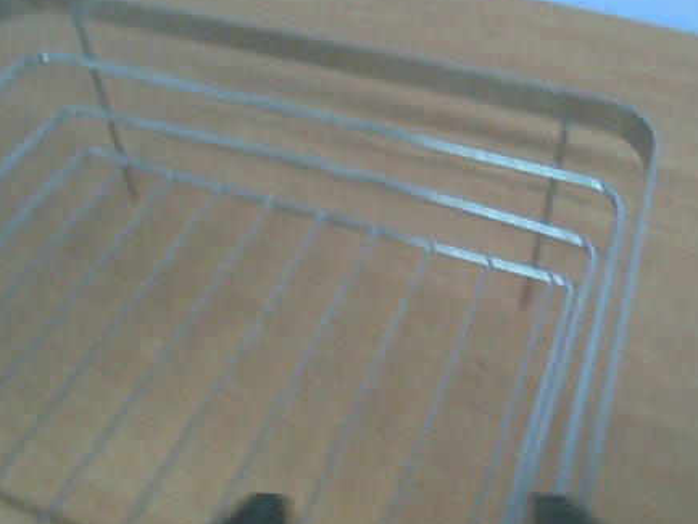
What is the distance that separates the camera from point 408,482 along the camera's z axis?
26.1 cm

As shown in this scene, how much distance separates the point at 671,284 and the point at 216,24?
25.0cm

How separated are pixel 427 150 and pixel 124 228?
181 millimetres

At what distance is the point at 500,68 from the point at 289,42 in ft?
0.684

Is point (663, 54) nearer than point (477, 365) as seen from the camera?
No

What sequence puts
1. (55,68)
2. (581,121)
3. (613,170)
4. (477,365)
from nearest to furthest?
(581,121) < (477,365) < (613,170) < (55,68)

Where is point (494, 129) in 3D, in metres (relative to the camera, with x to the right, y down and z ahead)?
(0.091, -0.082, 0.397)

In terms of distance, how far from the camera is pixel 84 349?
12.64 inches

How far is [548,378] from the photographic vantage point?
0.926 feet

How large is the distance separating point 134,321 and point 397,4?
31.9 centimetres

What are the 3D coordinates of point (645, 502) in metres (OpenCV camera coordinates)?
(0.122, 0.098, 0.244)

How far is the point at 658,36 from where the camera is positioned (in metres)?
0.446

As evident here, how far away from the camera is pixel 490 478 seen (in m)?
0.257

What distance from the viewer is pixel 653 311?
0.988 feet

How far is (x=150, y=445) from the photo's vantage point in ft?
0.932

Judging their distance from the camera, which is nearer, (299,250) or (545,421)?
(545,421)

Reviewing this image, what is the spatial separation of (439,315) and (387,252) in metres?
0.049

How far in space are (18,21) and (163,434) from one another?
393 millimetres

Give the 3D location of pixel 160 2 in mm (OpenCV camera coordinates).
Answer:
(-147, -204, 528)

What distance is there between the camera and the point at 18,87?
18.45 inches

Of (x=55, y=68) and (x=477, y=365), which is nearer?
(x=477, y=365)

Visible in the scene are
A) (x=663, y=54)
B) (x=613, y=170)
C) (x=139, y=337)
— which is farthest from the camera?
(x=663, y=54)

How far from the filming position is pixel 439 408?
0.281m
